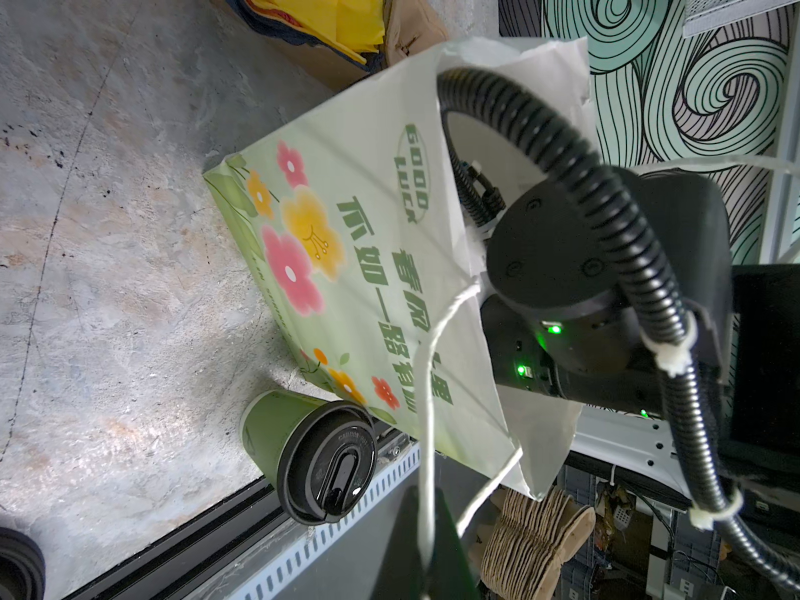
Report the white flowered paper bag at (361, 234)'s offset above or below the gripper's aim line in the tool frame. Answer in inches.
Move the gripper 1.8 inches up.

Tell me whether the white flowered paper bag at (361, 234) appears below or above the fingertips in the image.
In the image, the white flowered paper bag at (361, 234) is above the fingertips.

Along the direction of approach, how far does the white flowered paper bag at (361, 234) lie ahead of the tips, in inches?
Estimated 3.6 inches.

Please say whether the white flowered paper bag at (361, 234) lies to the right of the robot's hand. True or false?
false

